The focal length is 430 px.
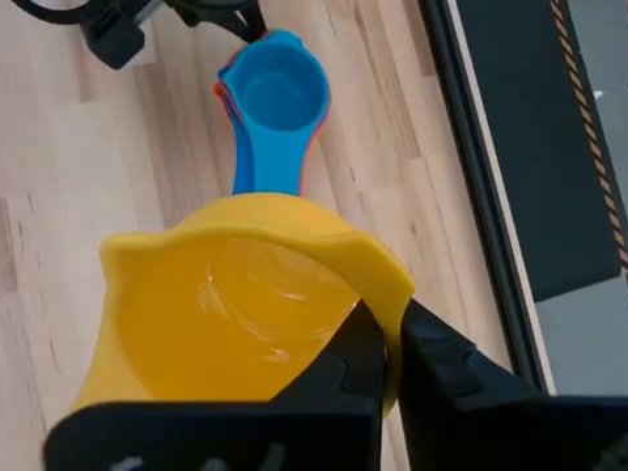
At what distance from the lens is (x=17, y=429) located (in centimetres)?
32.5

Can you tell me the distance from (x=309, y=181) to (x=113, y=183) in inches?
6.25

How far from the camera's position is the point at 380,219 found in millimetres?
386

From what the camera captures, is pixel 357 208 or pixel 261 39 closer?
pixel 261 39

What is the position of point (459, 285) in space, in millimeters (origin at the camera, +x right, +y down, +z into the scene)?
(138, 48, 391)

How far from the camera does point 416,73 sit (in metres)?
0.406

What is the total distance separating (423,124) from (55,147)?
0.314 m

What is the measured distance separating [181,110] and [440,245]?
0.848ft

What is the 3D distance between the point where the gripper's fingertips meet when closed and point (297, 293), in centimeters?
3.2

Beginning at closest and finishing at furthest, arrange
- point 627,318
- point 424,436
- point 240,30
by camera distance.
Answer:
point 424,436 < point 240,30 < point 627,318

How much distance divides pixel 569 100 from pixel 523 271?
1.316m

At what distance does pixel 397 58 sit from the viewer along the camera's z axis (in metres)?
0.405

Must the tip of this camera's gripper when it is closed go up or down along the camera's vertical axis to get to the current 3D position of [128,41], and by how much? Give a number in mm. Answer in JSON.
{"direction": "up", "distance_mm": 145}

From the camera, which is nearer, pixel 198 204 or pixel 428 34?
pixel 198 204

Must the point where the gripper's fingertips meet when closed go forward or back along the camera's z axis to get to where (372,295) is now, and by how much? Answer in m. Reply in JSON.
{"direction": "back", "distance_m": 0.020}

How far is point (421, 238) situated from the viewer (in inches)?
15.34

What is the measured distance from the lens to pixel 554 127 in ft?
4.525

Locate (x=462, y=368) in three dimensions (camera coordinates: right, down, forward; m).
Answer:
(0.024, 0.021, 0.066)

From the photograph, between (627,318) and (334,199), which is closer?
(334,199)

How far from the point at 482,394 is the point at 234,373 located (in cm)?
8.4

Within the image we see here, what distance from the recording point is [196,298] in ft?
0.408

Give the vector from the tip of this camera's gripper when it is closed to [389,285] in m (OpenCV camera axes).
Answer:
(-0.004, -0.009, -0.022)

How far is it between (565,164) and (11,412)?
1.548 metres

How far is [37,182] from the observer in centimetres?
34.5

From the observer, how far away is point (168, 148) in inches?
14.28

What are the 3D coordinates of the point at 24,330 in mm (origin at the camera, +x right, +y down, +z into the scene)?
(-215, 71, 333)

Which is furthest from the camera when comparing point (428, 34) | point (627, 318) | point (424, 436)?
point (627, 318)
